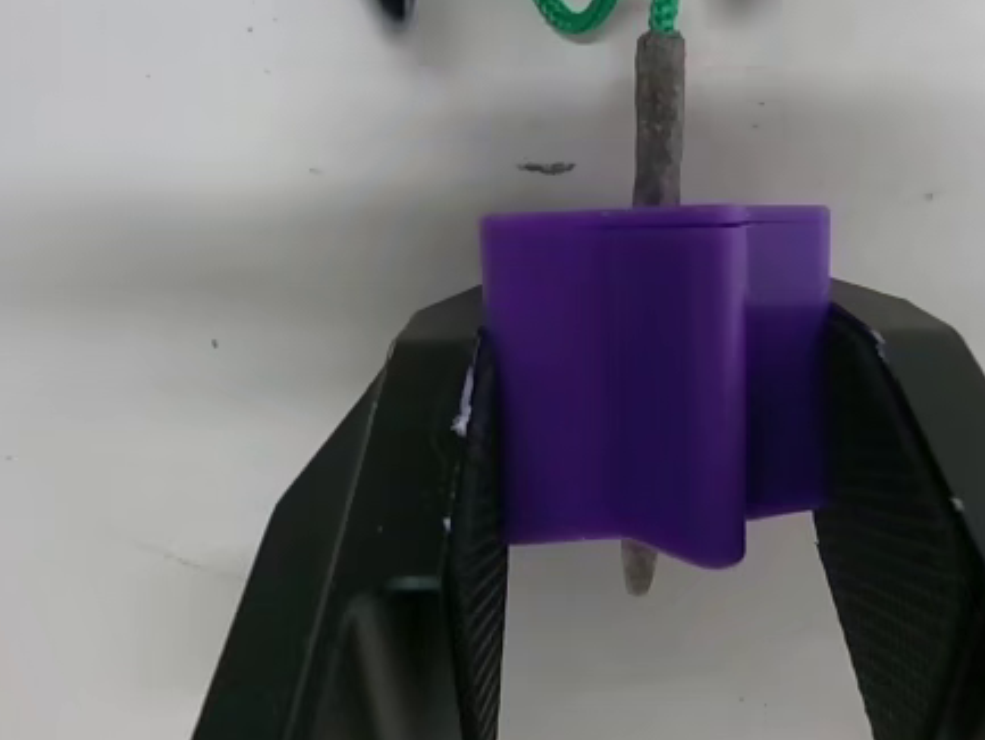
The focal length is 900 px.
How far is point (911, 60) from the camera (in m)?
0.10
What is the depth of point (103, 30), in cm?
9.9
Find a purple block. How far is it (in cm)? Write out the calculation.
Pixel: (654, 372)
Edge pixels: (656, 208), (656, 549)
Apparent size = 549 − 208 = 341 px
Physical size ≈ 2.9 cm
Distance = focal length × physical size / apparent size = 900 × 2.9 / 341 = 7.7 cm
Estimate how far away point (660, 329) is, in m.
0.07
